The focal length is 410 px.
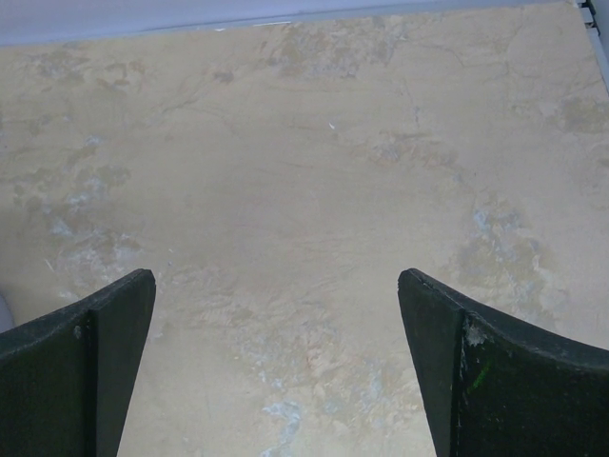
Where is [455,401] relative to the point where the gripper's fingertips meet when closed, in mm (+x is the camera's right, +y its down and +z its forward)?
(48, 25, -46)

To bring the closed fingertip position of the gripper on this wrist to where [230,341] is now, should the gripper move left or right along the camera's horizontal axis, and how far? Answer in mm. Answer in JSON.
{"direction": "left", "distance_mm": 56}

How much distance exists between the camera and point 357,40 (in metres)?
0.470

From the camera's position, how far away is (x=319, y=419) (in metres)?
0.345

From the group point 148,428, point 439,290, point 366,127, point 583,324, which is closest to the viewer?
point 439,290

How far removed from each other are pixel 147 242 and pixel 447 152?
31.3 centimetres

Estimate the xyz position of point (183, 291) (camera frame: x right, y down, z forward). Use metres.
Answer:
(-0.115, 0.060, 0.381)

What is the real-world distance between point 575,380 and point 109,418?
0.106 meters

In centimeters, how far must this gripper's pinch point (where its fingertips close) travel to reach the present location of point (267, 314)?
23.4

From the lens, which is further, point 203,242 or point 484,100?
point 484,100

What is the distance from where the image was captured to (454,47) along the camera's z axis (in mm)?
465

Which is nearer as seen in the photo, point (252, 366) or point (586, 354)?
point (586, 354)

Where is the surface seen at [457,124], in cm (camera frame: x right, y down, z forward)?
(15.7, -10.7, 43.4)

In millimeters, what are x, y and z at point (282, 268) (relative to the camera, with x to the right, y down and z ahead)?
(-22, 37, 387)

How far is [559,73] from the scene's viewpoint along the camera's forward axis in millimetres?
453

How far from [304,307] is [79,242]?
0.767 ft

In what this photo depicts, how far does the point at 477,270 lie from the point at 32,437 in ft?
1.232

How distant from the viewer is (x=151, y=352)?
0.363 meters

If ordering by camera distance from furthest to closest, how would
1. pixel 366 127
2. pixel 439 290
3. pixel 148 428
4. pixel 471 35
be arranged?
1. pixel 471 35
2. pixel 366 127
3. pixel 148 428
4. pixel 439 290

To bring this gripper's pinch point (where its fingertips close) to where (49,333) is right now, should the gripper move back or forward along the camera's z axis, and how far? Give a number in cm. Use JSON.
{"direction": "back", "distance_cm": 6.6}

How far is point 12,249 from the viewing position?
395mm

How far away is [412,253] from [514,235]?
0.097 meters

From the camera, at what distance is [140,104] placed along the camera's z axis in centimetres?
44.8

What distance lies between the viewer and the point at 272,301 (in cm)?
37.7

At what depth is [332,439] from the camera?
0.340 m

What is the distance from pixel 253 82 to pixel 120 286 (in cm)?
38.1

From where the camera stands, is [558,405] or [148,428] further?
[148,428]
